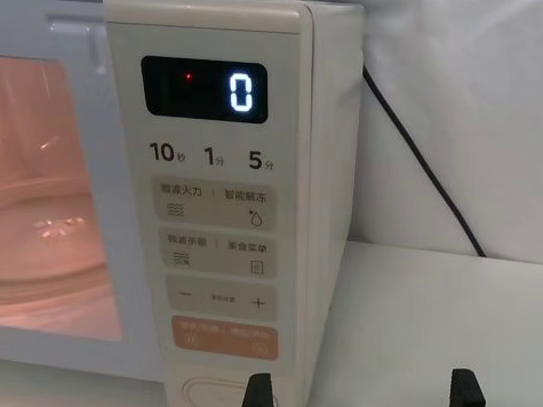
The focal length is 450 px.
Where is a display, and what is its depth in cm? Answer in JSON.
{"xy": [184, 87], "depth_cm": 18.4}
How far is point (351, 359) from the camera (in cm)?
36.6
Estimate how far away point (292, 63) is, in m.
0.175
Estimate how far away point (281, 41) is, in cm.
17.1
